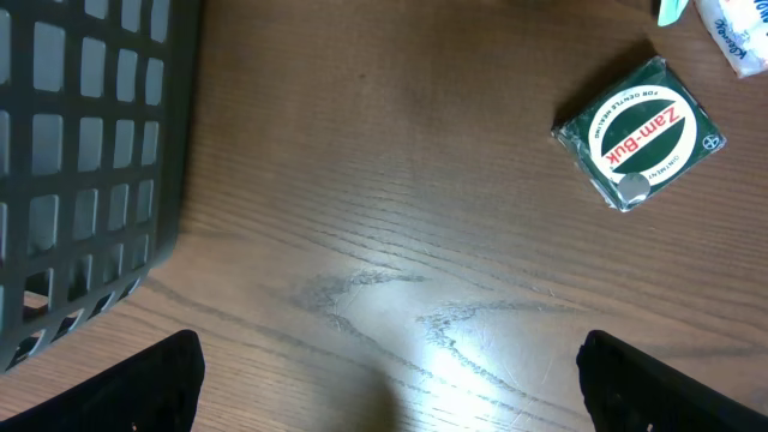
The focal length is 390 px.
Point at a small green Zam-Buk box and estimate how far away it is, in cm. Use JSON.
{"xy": [643, 133], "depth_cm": 21.4}
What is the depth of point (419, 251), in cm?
27.3
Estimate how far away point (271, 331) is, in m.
0.306
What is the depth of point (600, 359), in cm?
8.6
